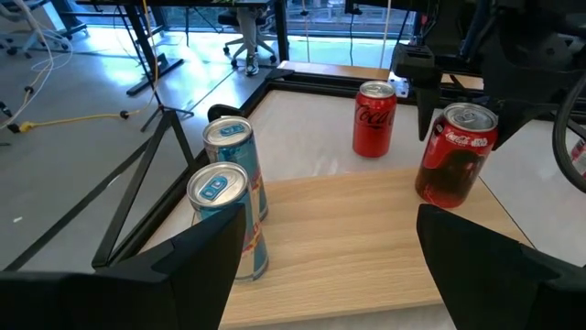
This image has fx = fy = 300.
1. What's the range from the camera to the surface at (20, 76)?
It's about 3018 mm away.
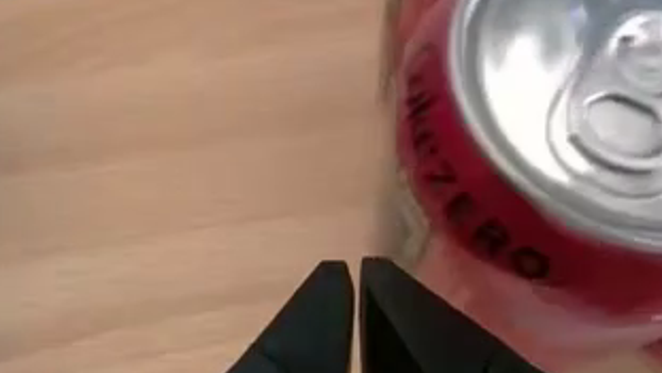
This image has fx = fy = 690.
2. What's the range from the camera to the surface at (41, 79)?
It's about 231 mm away.
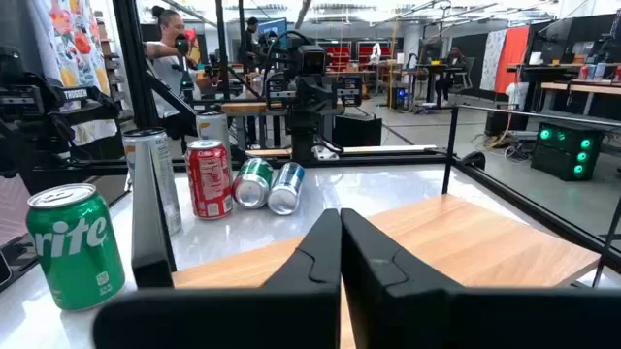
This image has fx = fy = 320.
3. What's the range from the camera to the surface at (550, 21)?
It's about 4023 mm away.
